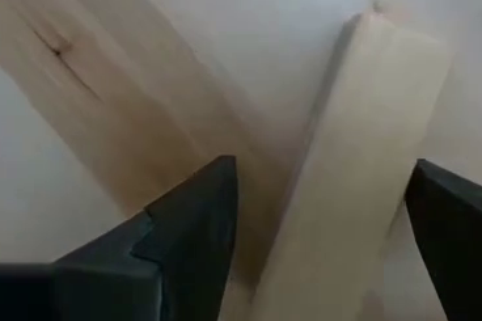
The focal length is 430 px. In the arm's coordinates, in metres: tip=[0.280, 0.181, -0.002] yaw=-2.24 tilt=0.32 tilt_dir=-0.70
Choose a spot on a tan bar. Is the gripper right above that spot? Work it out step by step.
Tan bar: pixel (351, 178)
Going straight down, the gripper lands at: (326, 174)
Gap right in the picture ≈ 0.005 m
Gap up in the picture ≈ 0.002 m
Picture right, in the arm's axes = (cos(yaw), sin(yaw)) = (cos(-2.24), sin(-2.24)) = (-0.620, -0.784)
Picture up, in the arm's axes = (-sin(yaw), cos(yaw)) = (0.784, -0.620)
Move = gap right × picture right + gap up × picture up = 0.005 × (-0.620, -0.784) + 0.002 × (0.784, -0.620) = (-0.002, -0.005) m
Goal = tip + move = (0.280, 0.181) + (-0.002, -0.005) = (0.278, 0.176) m
Distance to move = √((-0.002)² + (-0.005)²) = 0.005 m
Lined up (within 0.02 m)? 0.005 < 0.02, so yes
